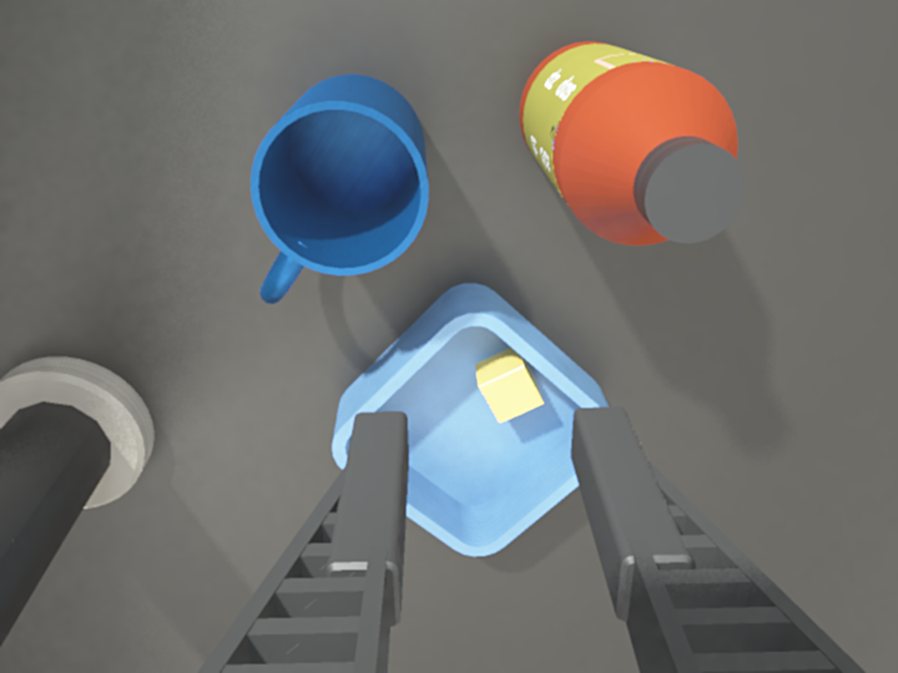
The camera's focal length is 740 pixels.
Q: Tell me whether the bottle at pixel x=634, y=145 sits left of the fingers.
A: No.
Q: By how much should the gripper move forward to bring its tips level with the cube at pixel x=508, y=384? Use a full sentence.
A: The remaining forward travel before the fingers are even with the cube at pixel x=508, y=384 is 25.3 cm.
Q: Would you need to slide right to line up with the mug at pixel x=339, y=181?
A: No.
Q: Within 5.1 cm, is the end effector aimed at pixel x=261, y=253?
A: No.
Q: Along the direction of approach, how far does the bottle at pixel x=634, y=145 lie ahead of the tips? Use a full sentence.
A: Along where the gripper points, the separation between its tips and the bottle at pixel x=634, y=145 is 14.9 cm.
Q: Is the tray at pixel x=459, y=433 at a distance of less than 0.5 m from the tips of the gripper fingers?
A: Yes.
